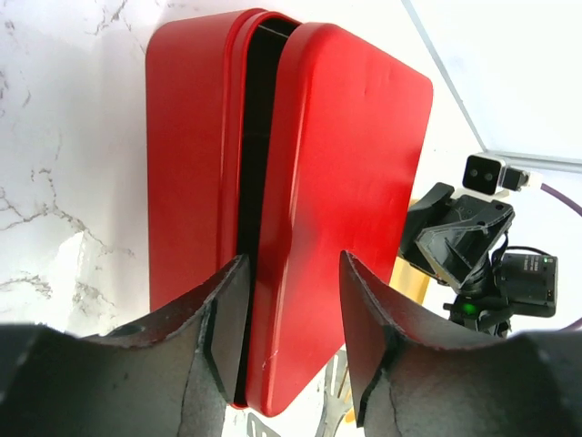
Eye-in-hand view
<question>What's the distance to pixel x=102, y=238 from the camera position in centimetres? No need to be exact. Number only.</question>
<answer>16</answer>
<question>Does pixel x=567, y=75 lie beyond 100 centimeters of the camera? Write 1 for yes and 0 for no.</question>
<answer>0</answer>
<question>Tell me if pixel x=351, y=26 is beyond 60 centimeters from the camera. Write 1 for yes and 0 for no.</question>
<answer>0</answer>
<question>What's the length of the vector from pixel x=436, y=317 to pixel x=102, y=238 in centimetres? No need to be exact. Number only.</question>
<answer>14</answer>
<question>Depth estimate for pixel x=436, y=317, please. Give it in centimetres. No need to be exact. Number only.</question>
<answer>9</answer>
